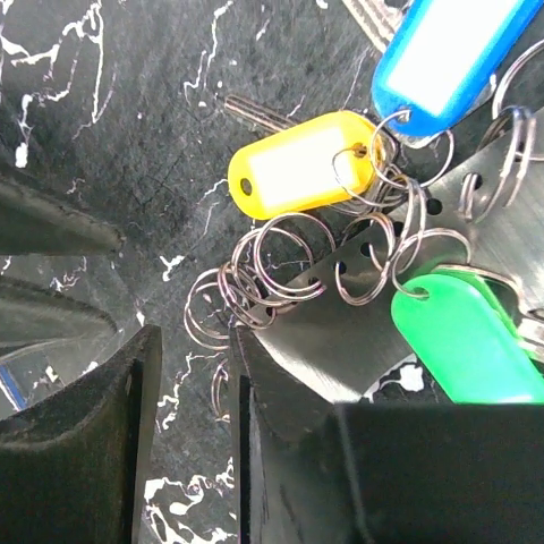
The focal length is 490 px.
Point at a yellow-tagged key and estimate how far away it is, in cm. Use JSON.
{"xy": [285, 169], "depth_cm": 13.5}
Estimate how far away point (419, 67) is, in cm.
10.5
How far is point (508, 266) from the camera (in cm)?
10.9
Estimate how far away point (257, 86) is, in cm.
13.7
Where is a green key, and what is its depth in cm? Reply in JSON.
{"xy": [458, 334], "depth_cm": 11.3}
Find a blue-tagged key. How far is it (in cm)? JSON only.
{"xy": [455, 39], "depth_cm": 9.9}
